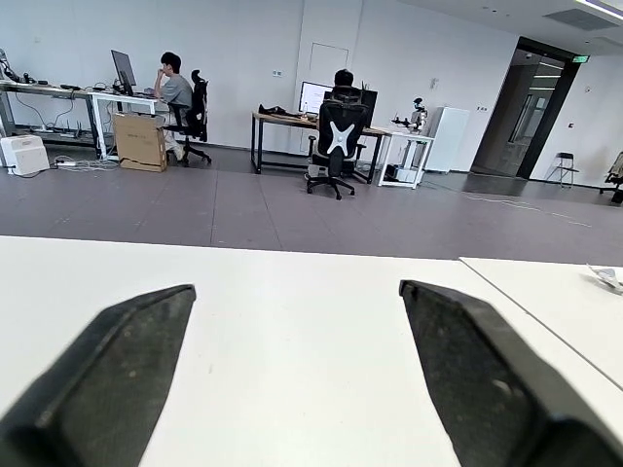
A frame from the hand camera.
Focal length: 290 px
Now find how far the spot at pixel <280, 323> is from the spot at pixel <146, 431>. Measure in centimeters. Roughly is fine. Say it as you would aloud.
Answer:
twenty-two centimetres
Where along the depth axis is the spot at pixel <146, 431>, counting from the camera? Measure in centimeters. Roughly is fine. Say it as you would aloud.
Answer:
seven centimetres
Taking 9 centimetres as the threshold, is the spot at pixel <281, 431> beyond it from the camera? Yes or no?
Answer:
yes
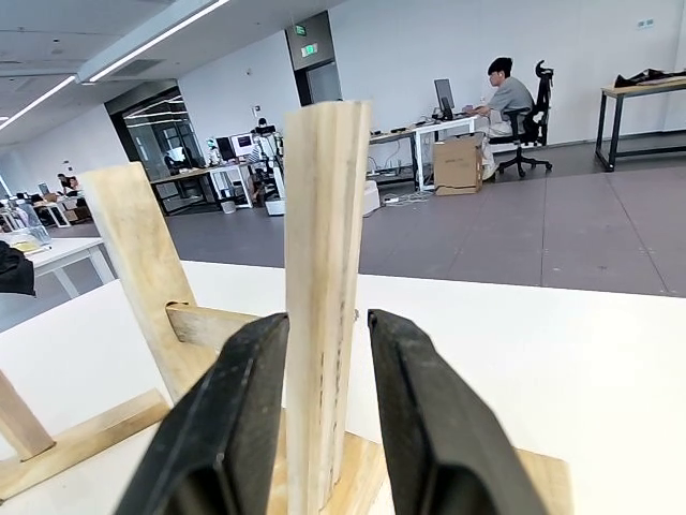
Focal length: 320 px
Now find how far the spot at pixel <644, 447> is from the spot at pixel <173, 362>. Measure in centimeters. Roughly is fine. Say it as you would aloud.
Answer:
thirty-two centimetres
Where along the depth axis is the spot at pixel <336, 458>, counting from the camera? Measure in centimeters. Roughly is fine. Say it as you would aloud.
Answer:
seventeen centimetres
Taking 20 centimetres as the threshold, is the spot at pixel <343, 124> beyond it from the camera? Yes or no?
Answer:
no
